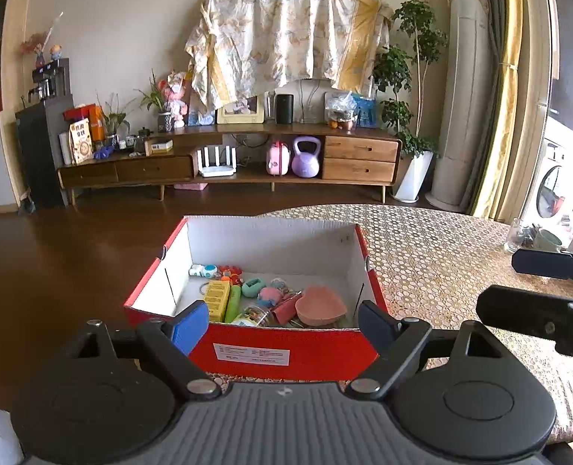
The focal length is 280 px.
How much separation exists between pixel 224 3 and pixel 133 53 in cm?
77.5

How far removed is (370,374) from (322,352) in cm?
22.5

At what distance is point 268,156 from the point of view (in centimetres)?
173.5

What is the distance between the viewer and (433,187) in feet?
6.481

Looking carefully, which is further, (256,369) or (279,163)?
(279,163)

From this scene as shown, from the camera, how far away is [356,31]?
4.926 ft

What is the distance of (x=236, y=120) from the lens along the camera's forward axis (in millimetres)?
1840

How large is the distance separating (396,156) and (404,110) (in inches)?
13.46

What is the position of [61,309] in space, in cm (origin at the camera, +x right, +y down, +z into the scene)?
(-107.5, 36.7, 97.4)

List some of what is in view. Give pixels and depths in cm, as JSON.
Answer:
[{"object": "pink heart-shaped dish", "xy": [320, 304], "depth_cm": 36.7}, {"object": "honeycomb-patterned cover", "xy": [436, 258], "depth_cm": 53.5}, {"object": "patterned cloth", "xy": [287, 45], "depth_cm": 153.6}, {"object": "yellow carton", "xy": [217, 301], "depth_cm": 37.7}, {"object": "long wooden sideboard", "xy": [255, 175], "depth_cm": 184.1}, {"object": "purple kettlebell", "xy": [305, 157], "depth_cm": 174.0}]

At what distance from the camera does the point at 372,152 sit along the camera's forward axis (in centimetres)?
170.7

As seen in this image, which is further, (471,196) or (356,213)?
(471,196)

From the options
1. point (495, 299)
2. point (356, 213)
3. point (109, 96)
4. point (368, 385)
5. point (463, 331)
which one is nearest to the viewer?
point (368, 385)

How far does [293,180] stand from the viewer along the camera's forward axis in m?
1.793

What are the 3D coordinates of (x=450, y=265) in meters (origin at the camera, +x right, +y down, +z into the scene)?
(0.346, 0.069, 0.512)

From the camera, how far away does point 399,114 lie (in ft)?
5.570

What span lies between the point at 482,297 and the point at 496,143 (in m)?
1.893

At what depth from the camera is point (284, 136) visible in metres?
1.783
